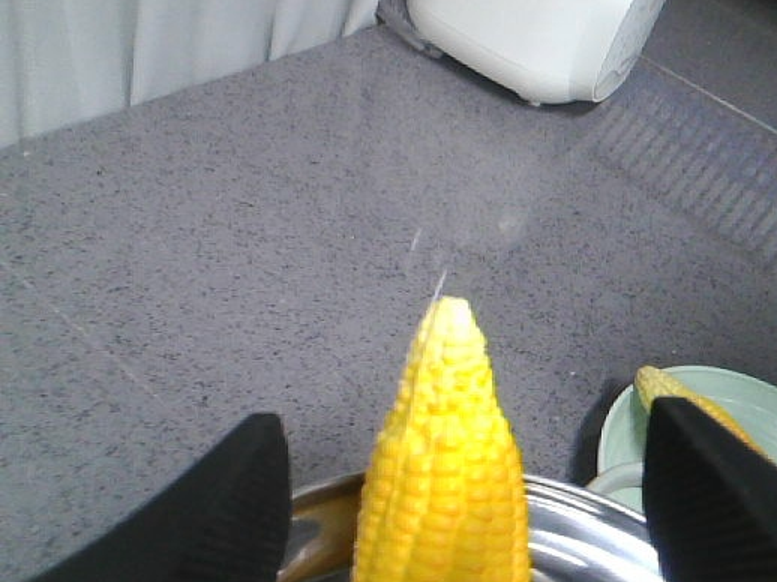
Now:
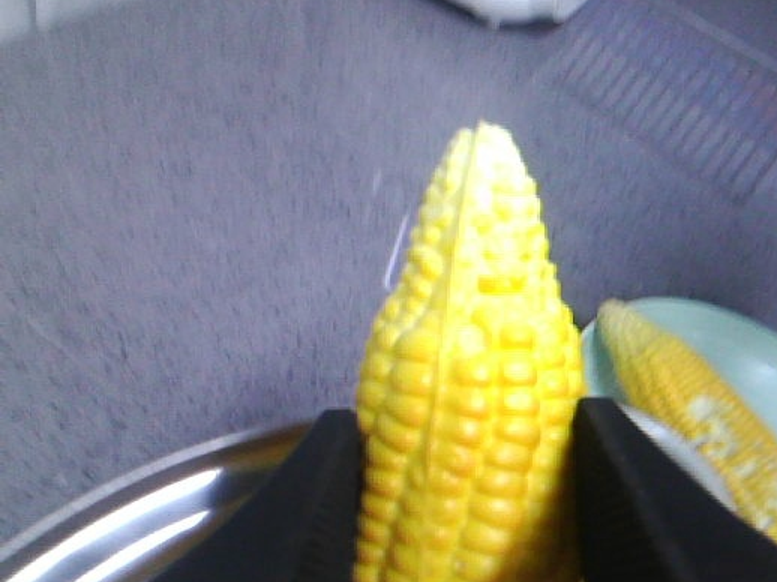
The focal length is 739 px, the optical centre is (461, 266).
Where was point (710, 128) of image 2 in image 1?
[738, 203]
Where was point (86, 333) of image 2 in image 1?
[173, 379]
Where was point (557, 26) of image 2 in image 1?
[594, 105]
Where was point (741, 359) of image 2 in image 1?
[771, 423]
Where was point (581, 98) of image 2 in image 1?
[616, 173]
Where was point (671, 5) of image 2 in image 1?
[700, 86]
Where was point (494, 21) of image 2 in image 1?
[535, 103]
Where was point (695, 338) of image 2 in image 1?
[726, 402]
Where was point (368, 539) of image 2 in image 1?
moved
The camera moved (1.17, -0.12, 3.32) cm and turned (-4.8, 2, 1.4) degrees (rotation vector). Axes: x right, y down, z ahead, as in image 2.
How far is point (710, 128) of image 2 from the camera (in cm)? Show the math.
In image 1: (738, 203)
Lens distortion: small
With the camera's turn undone = (738, 203) rotated by (4.8, -2, -1.4) degrees = (709, 135)
Parallax in y = 135 - 128 = 7 px, too small to triangulate
Depth by eye ≈ 60.7 cm
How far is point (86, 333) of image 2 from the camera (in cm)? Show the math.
In image 1: (173, 379)
Lens distortion: small
With the camera's turn undone = (173, 379) rotated by (4.8, -2, -1.4) degrees = (148, 325)
Parallax in x = 148 - 86 = 62 px
Pixels from centre = 148 - 461 = -313 px
Depth = (focal length · move right - pixels from centre · move ahead) / parallax = (739 · 1.17 - (-313) · 3.32) / 62 = (864.63 - (-1039.16)) / 62 = 1903.79 / 62 = 30.7 cm
